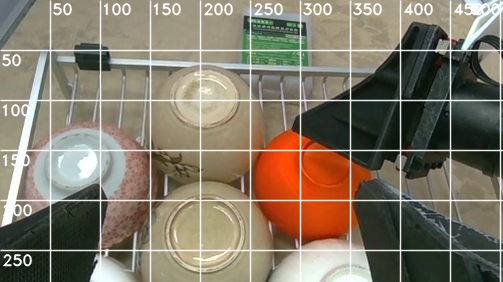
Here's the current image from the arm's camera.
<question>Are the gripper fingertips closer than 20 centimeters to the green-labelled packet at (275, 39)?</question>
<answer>nope</answer>
